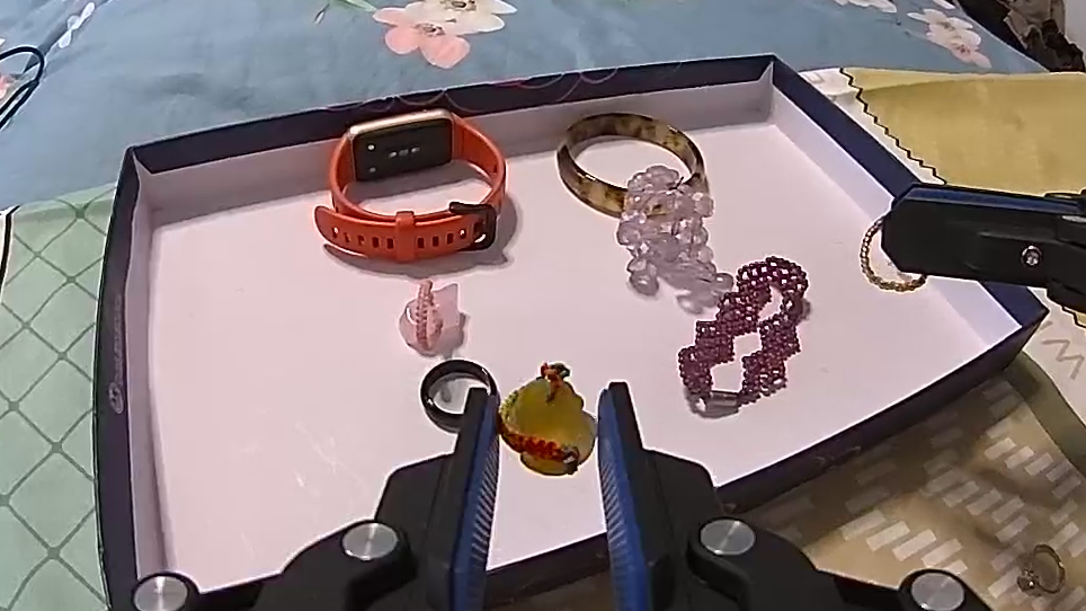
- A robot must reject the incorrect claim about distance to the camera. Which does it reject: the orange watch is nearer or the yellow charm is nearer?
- The orange watch is nearer
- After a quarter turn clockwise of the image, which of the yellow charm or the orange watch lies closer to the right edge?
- The orange watch
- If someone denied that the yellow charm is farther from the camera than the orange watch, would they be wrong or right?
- Right
